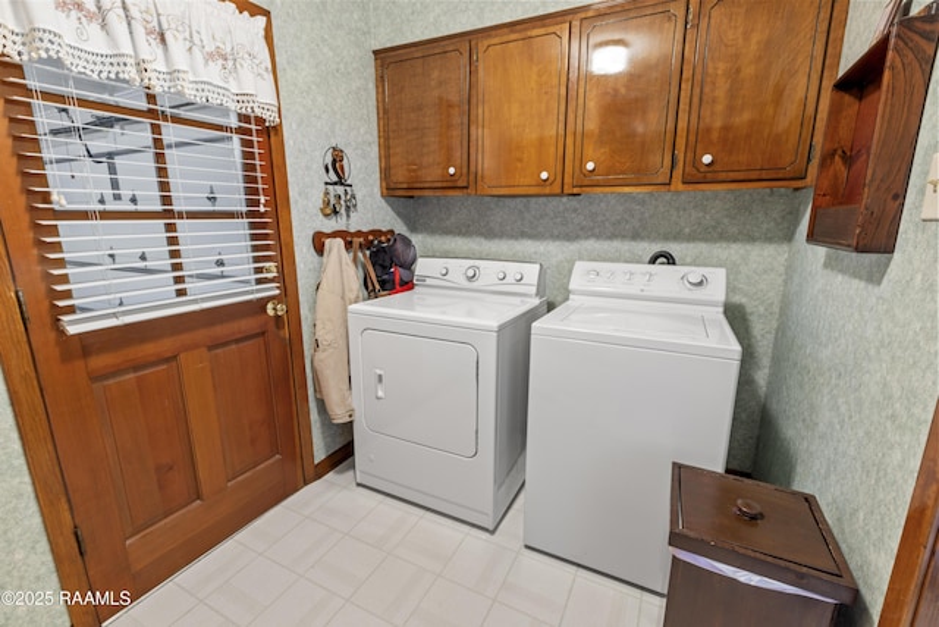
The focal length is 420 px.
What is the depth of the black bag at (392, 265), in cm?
240.4
